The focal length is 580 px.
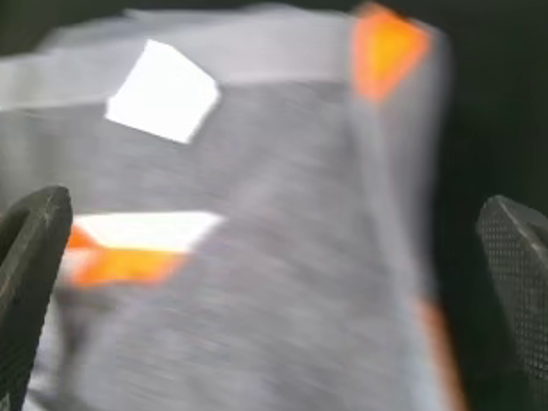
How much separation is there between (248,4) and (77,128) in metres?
0.102

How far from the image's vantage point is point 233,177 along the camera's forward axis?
0.207 m

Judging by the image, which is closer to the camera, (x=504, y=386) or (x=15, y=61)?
(x=504, y=386)

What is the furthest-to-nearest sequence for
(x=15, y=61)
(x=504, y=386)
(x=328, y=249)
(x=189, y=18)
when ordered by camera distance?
(x=189, y=18) → (x=15, y=61) → (x=504, y=386) → (x=328, y=249)

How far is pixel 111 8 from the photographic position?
0.974ft

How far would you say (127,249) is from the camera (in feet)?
0.752

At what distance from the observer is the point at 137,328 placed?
0.201m

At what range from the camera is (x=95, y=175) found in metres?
0.234

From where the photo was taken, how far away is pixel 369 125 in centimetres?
19.3

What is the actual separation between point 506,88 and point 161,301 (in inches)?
6.23

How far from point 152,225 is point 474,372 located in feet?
0.438

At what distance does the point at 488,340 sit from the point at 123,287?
0.454ft

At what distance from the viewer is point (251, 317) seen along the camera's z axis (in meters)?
0.193

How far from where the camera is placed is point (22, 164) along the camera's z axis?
239 mm

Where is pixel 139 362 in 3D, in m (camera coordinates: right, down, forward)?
(-0.047, 0.055, 0.197)

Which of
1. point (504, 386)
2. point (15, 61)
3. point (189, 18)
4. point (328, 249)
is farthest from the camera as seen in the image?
point (189, 18)

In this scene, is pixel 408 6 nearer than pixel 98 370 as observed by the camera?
No

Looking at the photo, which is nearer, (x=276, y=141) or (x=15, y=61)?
(x=276, y=141)

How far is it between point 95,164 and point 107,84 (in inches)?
1.28

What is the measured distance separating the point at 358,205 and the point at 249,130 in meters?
0.046

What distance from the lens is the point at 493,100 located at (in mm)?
239

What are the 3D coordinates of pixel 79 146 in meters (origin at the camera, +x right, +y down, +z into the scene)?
(-0.081, -0.024, 0.234)

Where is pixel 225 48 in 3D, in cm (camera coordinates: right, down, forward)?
(-1.8, -5.6, 20.9)
